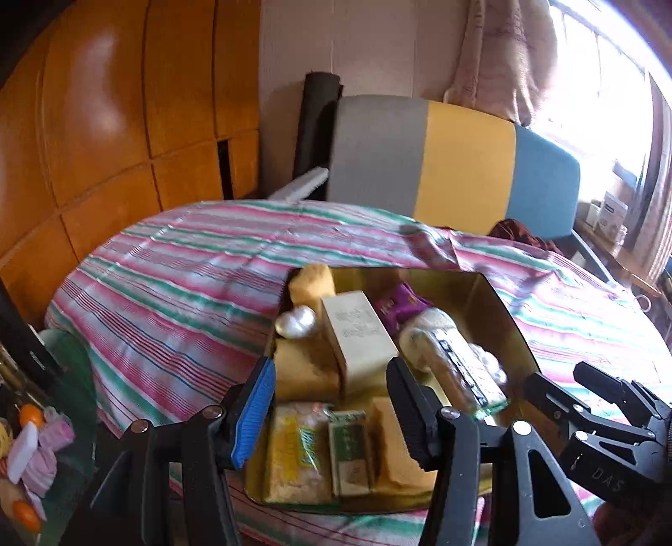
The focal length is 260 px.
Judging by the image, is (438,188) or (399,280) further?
(438,188)

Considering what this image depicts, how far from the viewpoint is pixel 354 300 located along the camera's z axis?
0.280 meters

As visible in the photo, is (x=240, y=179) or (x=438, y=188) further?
(x=240, y=179)

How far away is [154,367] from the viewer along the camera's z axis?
255 millimetres

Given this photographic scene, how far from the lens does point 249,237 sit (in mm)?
496

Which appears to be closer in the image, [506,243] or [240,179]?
[506,243]

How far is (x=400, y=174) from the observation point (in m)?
0.914

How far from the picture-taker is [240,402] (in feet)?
0.272

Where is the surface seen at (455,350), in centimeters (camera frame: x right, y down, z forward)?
(11.3, 5.2, 21.0)

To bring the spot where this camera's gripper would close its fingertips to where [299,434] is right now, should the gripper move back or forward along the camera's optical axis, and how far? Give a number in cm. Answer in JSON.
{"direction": "forward", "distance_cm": 5.5}

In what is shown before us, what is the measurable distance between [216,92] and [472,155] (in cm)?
109.6

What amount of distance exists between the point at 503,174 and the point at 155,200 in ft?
4.299

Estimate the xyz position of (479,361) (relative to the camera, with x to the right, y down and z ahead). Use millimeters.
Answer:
(137, 62, 203)

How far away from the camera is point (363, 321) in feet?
0.834

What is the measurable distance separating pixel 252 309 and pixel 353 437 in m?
0.226

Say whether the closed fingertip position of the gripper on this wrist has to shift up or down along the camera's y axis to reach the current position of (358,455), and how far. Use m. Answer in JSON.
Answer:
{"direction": "down", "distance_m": 0.086}

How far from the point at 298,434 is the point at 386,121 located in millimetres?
1055

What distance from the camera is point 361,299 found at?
0.282 m

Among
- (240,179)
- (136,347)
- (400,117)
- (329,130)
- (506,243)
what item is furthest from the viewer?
(240,179)

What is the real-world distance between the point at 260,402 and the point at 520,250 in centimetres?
63.3

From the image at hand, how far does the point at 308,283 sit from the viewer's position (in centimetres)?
28.4

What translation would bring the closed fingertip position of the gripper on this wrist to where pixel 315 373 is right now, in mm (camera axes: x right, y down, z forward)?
(-13, 37, 92)

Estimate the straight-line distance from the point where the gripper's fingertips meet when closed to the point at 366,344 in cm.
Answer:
10.5

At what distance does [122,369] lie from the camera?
24.3 centimetres

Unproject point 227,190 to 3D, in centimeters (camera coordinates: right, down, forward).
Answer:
(-49.7, -50.1, 111.5)

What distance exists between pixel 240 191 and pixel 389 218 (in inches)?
36.22

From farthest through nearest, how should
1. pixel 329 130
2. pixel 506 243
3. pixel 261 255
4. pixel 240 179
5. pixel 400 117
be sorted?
pixel 240 179
pixel 329 130
pixel 400 117
pixel 506 243
pixel 261 255
